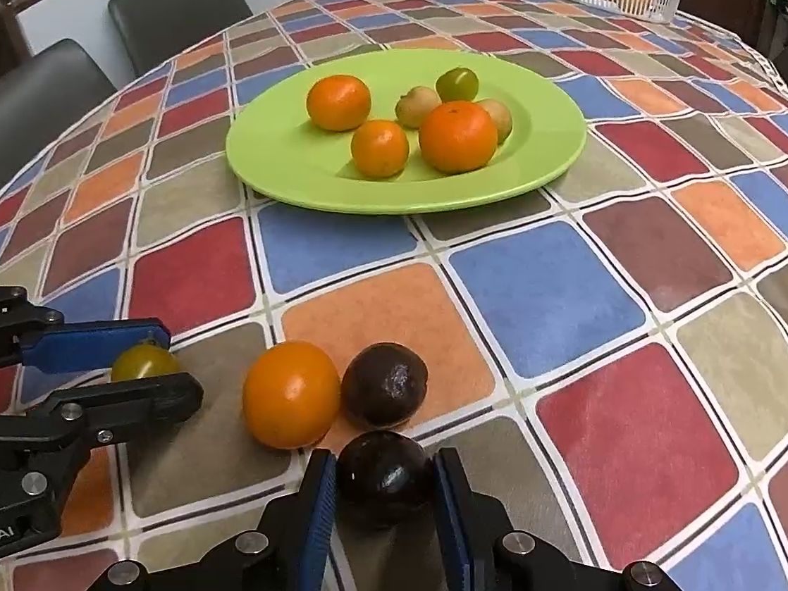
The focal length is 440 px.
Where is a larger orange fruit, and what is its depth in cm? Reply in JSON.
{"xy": [292, 387], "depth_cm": 12.8}
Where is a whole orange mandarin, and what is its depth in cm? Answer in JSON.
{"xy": [340, 101], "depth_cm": 22.8}
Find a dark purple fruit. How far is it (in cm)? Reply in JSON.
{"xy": [383, 467], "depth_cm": 10.8}
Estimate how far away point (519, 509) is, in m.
0.125
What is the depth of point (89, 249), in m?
0.225
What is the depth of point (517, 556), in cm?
7.0
